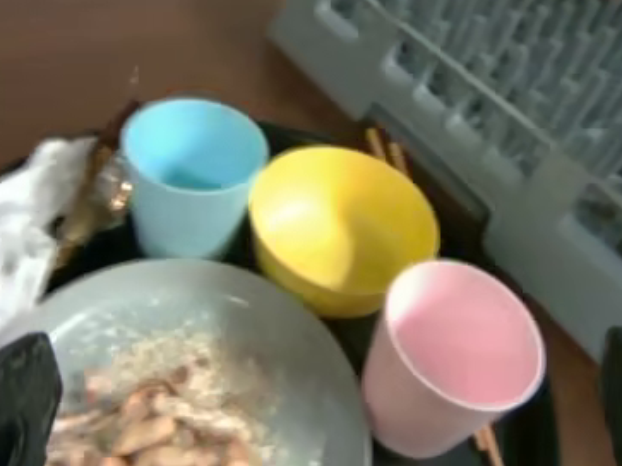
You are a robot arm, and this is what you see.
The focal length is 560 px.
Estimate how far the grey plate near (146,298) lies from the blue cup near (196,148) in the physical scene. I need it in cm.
9.3 centimetres.
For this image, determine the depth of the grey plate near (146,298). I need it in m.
0.306 metres.
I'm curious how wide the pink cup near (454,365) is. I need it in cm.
9.3 centimetres.
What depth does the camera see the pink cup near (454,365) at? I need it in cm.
31.9 centimetres.
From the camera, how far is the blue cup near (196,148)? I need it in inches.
13.4 inches.
